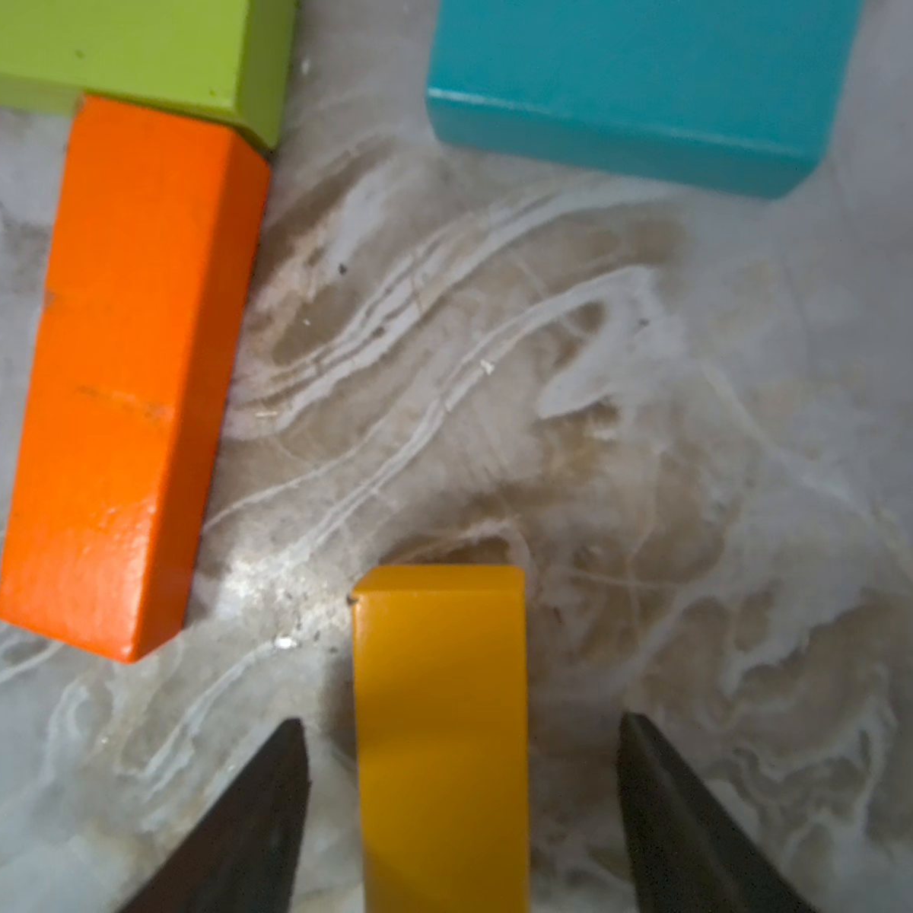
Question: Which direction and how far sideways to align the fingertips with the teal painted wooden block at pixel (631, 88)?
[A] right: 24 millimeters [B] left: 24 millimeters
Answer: [A] right: 24 millimeters

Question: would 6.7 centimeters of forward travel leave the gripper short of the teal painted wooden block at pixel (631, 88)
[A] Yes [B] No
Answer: [B] No

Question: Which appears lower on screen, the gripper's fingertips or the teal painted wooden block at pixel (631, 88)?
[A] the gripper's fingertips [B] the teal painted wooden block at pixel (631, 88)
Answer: [A] the gripper's fingertips

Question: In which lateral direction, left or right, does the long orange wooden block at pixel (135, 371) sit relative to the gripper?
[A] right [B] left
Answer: [B] left

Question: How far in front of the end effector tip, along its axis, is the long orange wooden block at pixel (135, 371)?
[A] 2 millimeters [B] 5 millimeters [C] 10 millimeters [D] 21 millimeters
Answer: [D] 21 millimeters

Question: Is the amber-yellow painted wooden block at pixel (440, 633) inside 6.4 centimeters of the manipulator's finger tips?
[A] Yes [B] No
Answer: [A] Yes

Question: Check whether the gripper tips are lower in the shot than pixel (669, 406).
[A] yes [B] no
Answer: [A] yes

